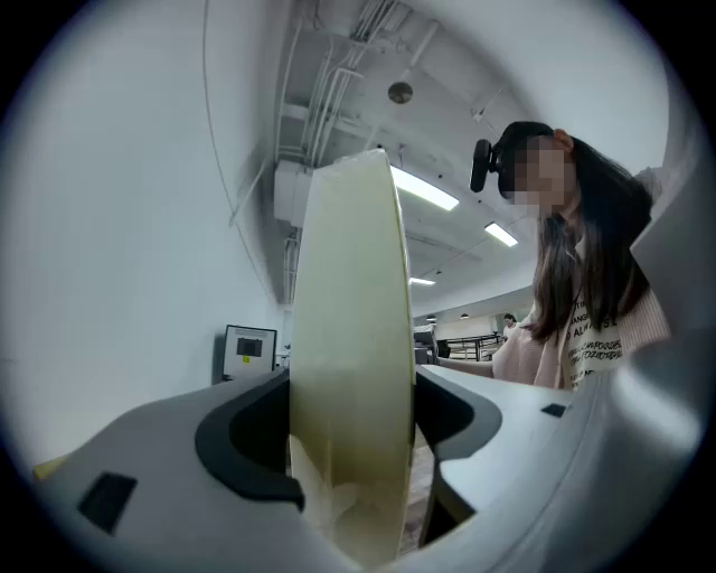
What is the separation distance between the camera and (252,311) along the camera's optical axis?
2292mm

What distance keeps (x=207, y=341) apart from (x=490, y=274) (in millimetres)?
6265

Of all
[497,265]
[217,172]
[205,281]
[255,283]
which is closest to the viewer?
[217,172]

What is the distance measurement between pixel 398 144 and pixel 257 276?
2644 millimetres

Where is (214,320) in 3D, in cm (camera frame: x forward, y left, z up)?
(109.1, 113.3, -27.8)

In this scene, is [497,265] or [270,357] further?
[497,265]

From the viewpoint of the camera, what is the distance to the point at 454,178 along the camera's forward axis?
187.3 centimetres

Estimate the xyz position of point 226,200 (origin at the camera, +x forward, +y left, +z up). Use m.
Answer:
(0.995, 0.973, 0.631)

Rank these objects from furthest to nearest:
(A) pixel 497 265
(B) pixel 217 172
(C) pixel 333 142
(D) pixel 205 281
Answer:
(A) pixel 497 265, (C) pixel 333 142, (D) pixel 205 281, (B) pixel 217 172

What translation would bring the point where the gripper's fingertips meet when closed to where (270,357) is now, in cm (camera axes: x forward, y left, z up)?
(111.1, 71.3, -53.1)

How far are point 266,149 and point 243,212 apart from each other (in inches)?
31.55

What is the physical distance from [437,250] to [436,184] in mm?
2049

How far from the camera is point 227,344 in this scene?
108.7cm

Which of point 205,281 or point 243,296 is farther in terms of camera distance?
point 243,296

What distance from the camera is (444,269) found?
4929 mm

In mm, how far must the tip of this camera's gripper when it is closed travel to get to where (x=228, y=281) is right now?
1718

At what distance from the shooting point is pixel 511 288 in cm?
381.5

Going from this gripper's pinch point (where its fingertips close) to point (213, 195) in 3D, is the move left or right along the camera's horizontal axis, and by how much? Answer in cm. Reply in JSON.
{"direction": "left", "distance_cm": 92.0}

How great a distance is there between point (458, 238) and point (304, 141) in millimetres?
3486

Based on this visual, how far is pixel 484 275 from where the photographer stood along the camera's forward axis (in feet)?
14.893

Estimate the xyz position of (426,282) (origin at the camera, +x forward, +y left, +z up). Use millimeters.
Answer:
(4988, -2140, 92)

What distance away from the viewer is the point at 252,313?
227.2 cm

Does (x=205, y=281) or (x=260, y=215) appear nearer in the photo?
(x=205, y=281)

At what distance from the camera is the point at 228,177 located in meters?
0.915

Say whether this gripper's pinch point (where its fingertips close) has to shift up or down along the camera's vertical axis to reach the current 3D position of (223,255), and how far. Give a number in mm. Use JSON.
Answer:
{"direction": "up", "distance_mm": 297}

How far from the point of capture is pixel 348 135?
1.576m

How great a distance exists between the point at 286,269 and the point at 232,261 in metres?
2.148
